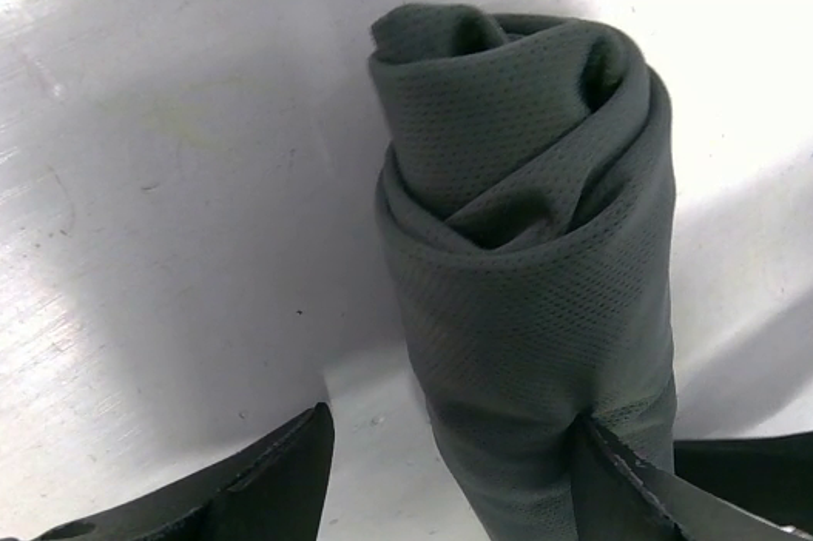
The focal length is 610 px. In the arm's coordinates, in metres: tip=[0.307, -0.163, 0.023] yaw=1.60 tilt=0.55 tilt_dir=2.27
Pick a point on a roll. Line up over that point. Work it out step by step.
Roll: at (522, 258)
Where the gripper would land: (448, 425)
Offset right in the picture ≈ 0.007 m
Offset up in the picture ≈ 0.050 m
Picture right, in the arm's axes = (cos(yaw), sin(yaw)) = (cos(1.60), sin(1.60)) = (-0.029, 1.000)
Picture up, in the arm's axes = (-sin(yaw), cos(yaw)) = (-1.000, -0.029)
Move = offset right × picture right + offset up × picture up = 0.007 × (-0.029, 1.000) + 0.050 × (-1.000, -0.029) = (-0.050, 0.006) m
Goal = tip + move = (0.307, -0.163) + (-0.050, 0.006) = (0.257, -0.157) m
Distance to move = √((-0.050)² + 0.006²) = 0.050 m
Lined up already (within 0.02 m)? 0.050 ≥ 0.02, so no
